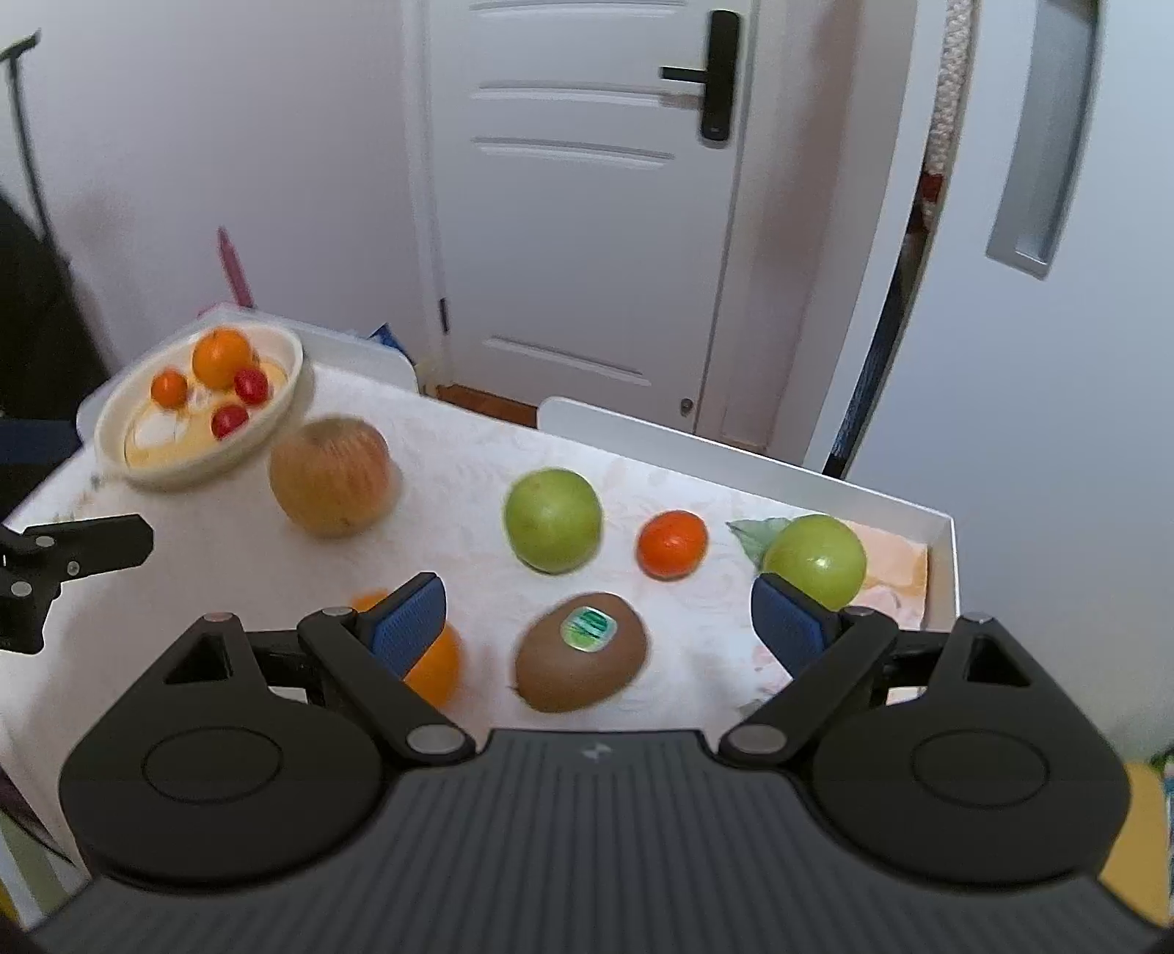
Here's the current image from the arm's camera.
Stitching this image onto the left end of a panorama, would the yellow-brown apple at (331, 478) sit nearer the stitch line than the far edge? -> no
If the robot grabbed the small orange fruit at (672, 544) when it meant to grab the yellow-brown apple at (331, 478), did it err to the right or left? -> right
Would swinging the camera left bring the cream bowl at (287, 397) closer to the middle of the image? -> yes
